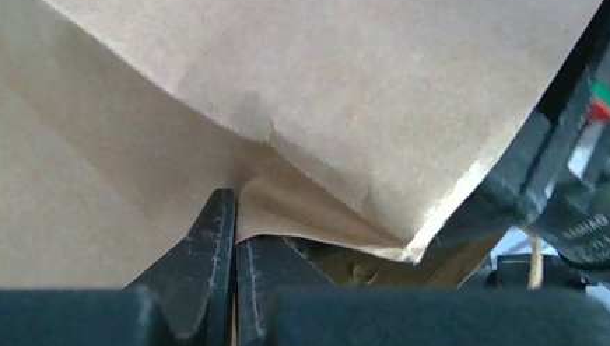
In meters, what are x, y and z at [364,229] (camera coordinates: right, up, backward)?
(0.011, -0.010, -0.116)

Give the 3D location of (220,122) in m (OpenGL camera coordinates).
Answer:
(-0.018, 0.011, -0.126)

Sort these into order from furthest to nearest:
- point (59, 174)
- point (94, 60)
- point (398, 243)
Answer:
point (59, 174) → point (94, 60) → point (398, 243)

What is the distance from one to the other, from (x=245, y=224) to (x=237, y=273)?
26mm

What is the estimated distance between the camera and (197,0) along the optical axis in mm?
139

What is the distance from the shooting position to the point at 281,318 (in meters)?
0.04

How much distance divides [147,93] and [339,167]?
4.8cm

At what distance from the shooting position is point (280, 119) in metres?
0.12

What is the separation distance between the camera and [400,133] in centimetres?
12.2

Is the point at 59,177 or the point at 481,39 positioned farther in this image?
the point at 59,177

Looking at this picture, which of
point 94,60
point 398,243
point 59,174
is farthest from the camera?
point 59,174

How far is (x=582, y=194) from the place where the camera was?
13.0cm

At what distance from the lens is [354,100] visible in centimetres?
12.6

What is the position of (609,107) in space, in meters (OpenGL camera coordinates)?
(0.060, 0.013, -0.125)

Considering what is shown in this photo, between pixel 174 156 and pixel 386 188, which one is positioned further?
pixel 174 156

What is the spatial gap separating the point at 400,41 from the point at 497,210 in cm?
4.1

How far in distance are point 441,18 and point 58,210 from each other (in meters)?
0.12

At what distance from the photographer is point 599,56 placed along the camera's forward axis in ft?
0.42

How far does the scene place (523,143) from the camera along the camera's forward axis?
4.67 inches

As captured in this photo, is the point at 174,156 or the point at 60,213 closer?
the point at 174,156

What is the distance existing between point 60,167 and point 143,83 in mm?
59

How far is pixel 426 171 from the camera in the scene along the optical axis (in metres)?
0.12
